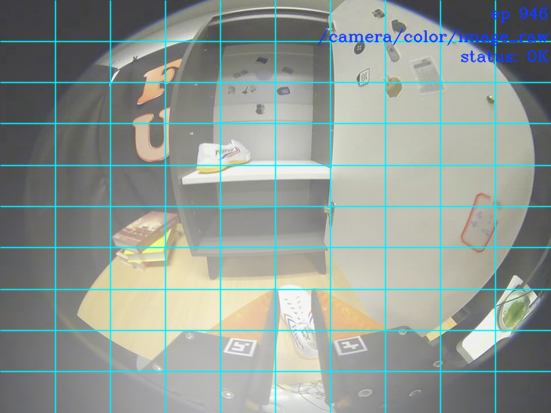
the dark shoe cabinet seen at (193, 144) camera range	0.433 m
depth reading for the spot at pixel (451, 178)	0.108 m
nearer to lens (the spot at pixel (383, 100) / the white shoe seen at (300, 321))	The spot at pixel (383, 100)
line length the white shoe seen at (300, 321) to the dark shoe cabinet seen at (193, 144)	0.524 m
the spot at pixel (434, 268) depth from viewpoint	0.130 m
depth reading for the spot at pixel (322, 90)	0.452 m
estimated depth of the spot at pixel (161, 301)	0.374 m
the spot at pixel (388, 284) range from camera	0.206 m
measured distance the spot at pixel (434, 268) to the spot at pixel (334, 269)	0.413 m
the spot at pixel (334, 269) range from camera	0.516 m
